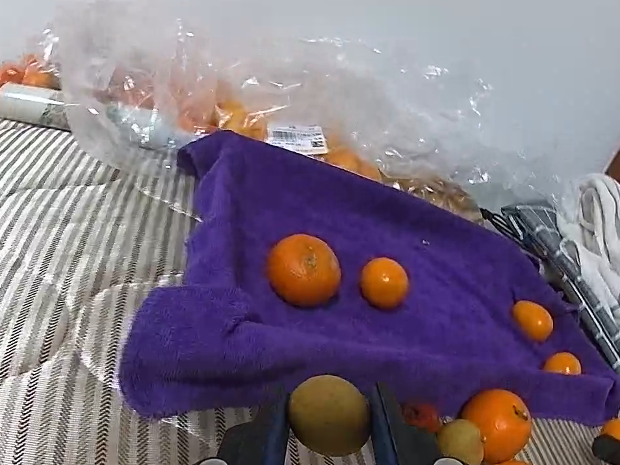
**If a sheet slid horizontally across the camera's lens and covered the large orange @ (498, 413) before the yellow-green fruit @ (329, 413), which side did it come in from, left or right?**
right

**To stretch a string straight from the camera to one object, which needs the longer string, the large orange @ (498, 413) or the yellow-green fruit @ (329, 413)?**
the large orange

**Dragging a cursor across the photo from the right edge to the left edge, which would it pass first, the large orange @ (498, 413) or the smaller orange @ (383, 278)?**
the large orange

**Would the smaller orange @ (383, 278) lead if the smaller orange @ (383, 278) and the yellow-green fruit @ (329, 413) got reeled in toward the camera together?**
no

